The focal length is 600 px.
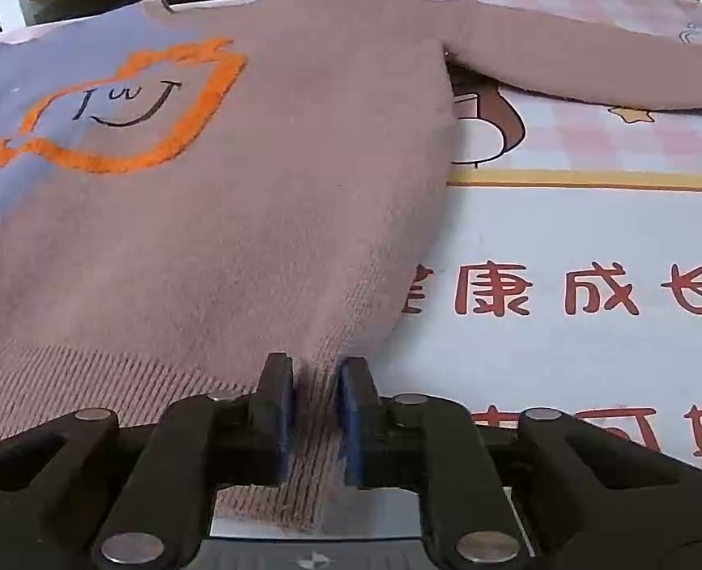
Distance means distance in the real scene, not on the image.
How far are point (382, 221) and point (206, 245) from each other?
5.7 cm

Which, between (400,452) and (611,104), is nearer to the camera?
(400,452)

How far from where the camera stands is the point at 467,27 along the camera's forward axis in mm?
346

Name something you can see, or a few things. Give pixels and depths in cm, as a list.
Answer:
- fuzzy orange outline motif (121, 110): 31.6 cm
- sweater (168, 207): 21.3 cm

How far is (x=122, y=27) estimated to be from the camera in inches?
17.59

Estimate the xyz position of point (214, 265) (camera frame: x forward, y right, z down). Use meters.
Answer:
(0.184, -0.042, -0.006)

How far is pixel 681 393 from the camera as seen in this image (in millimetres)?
160

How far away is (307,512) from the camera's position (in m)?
0.127

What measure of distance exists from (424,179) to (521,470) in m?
0.151

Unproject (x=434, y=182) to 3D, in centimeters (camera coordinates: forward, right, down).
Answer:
(22.5, 3.2, -3.8)

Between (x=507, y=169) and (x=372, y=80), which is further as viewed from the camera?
(x=372, y=80)

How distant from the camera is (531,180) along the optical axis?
24.8 cm

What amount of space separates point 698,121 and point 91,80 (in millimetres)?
374

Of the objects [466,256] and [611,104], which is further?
[611,104]

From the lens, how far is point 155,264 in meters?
0.185

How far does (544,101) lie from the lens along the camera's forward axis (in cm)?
30.3

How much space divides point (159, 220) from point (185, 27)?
28.7 cm

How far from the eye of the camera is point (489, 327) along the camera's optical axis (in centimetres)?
18.8
